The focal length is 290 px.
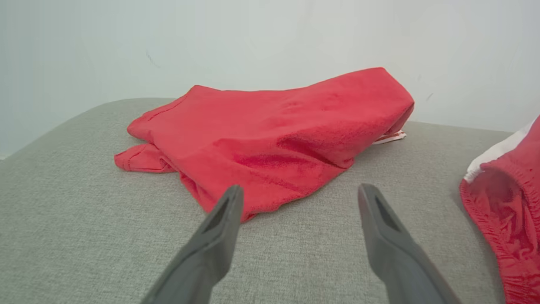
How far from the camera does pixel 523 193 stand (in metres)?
0.215

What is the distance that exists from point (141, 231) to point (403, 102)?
0.889 feet

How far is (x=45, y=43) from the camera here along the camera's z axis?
68.8cm

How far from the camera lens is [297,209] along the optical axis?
0.250m

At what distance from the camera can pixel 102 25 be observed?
650mm

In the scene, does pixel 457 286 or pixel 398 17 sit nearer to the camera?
pixel 457 286

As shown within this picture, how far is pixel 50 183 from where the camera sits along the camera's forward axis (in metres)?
0.295

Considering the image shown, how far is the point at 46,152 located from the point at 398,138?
43.5 cm

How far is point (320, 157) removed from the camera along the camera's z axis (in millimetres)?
266

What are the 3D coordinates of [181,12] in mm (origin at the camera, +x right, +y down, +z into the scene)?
(-173, -274, 611)

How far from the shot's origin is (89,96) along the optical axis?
0.733m

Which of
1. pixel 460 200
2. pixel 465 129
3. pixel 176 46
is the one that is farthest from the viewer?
pixel 176 46

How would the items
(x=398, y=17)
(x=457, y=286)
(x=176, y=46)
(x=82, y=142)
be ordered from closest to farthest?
(x=457, y=286), (x=82, y=142), (x=398, y=17), (x=176, y=46)

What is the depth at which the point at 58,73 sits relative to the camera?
0.717 meters

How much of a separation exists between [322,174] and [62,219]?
227 millimetres

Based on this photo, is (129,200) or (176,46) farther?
(176,46)

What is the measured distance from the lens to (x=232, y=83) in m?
0.658

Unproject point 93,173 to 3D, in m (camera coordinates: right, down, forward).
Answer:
(-0.179, 0.023, 0.305)

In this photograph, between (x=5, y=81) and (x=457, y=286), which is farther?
(x=5, y=81)

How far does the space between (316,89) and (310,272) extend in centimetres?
21.6

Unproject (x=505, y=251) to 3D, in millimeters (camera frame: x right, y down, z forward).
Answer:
(186, 78, 197)

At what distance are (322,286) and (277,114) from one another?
187 mm

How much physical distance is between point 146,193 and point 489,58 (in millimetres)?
653
